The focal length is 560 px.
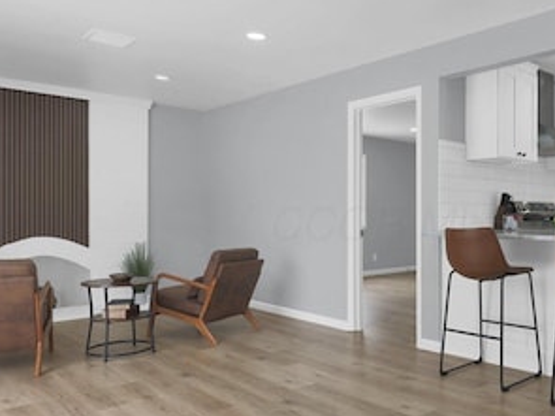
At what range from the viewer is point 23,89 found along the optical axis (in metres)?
6.85

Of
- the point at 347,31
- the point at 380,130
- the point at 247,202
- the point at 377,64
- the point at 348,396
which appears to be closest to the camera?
the point at 348,396

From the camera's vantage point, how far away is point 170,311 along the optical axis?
538 cm

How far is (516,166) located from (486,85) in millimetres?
1126

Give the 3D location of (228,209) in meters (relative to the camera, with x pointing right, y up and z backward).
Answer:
(-0.57, -0.03, -7.46)

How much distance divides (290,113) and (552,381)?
405 cm

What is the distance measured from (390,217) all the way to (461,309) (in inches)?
250

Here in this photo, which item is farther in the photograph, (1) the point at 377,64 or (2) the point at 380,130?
(2) the point at 380,130

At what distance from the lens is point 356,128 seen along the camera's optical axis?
17.9ft

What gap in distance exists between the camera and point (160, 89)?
6853 mm

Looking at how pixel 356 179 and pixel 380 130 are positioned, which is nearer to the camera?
pixel 356 179

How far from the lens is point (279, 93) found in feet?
21.5

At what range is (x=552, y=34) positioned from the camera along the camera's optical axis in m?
3.59

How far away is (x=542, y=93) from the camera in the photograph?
5117 mm

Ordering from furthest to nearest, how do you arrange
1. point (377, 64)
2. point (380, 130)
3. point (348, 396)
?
point (380, 130) → point (377, 64) → point (348, 396)

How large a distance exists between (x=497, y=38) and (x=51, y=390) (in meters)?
3.96

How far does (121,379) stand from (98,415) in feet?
2.37

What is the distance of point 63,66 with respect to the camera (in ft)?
19.7

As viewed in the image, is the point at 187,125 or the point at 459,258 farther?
the point at 187,125

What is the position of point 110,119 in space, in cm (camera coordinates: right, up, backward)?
(-194, 106, -737)

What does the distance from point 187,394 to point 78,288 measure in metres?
3.91

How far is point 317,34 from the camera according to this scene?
4.53m

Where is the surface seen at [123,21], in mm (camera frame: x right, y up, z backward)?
(-1098, 1386, -4544)
